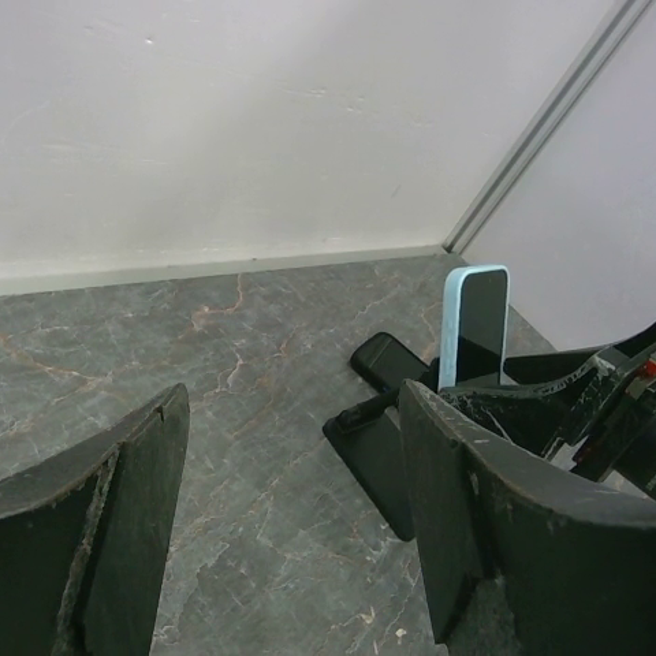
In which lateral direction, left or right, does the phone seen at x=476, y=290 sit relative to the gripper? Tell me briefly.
To line up with the phone seen at x=476, y=290, the gripper must shift right.
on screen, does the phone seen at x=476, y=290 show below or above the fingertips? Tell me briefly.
In the picture, the phone seen at x=476, y=290 is above the fingertips.
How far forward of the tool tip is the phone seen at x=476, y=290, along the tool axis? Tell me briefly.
The gripper's remaining advance to be level with the phone seen at x=476, y=290 is 16.1 cm.
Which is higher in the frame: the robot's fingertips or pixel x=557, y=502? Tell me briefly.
The robot's fingertips are higher in the frame.
